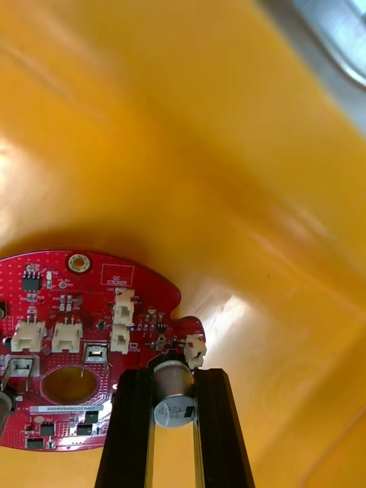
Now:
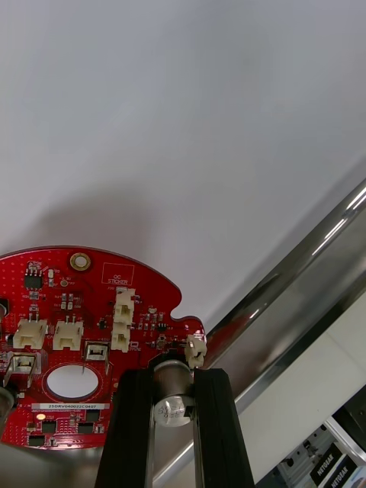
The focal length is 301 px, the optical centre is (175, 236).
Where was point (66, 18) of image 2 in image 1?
out of view
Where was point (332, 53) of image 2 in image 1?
out of view
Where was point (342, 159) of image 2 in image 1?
out of view
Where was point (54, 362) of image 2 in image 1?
moved
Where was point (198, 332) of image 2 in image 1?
moved
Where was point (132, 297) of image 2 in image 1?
moved
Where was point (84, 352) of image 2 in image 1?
moved
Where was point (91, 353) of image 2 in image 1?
moved
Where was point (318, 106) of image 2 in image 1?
out of view
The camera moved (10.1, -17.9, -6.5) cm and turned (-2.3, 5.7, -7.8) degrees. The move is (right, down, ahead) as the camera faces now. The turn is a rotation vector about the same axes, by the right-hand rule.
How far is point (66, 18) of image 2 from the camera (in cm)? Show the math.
In image 1: out of view, so can't triangulate
Depth ≈ 9.7 cm
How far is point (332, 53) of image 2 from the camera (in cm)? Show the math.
In image 1: out of view, so can't triangulate
Depth ≈ 12.8 cm
